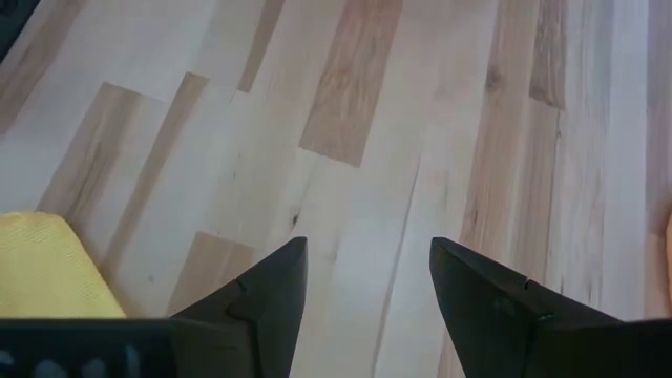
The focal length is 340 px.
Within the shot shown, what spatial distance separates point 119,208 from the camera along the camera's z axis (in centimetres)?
20.3

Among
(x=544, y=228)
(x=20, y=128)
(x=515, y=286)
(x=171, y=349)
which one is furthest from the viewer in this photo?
(x=544, y=228)

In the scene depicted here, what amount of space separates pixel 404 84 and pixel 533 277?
18.0 centimetres

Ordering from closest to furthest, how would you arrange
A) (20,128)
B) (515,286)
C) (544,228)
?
1. (515,286)
2. (20,128)
3. (544,228)

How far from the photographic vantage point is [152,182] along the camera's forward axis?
0.211 m

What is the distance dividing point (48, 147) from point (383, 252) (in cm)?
21.8

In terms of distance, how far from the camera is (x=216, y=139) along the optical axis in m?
0.226

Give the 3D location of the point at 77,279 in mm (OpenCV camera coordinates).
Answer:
(-143, 49, 186)

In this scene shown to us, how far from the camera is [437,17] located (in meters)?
0.293

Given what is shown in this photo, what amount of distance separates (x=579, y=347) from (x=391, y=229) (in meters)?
0.192

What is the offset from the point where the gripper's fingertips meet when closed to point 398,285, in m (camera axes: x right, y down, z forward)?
(0.031, 0.046, 0.125)

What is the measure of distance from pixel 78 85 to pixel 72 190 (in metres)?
0.068

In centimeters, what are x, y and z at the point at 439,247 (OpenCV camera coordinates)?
(3.0, 1.6, 9.9)

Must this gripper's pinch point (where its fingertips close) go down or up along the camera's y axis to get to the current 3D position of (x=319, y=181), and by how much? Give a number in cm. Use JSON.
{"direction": "up", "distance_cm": 2.6}

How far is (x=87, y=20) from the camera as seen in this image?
0.222 meters

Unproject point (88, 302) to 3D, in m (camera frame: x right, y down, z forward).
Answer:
(-0.136, 0.061, 0.185)

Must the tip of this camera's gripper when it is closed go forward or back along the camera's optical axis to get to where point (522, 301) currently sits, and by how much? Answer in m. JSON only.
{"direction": "back", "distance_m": 0.045}

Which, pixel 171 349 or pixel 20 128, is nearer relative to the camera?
pixel 171 349

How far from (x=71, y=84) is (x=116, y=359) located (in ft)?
0.793

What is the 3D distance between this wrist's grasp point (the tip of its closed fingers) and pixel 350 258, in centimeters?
12.4

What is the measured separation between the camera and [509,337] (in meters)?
0.066

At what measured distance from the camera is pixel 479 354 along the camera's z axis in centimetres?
7.7

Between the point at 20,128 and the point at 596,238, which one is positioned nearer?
the point at 20,128

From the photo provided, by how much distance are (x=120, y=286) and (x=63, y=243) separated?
3.8 centimetres

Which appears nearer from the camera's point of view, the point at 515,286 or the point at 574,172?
the point at 515,286

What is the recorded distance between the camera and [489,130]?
0.280 metres

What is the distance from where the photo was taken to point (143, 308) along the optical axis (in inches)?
7.69
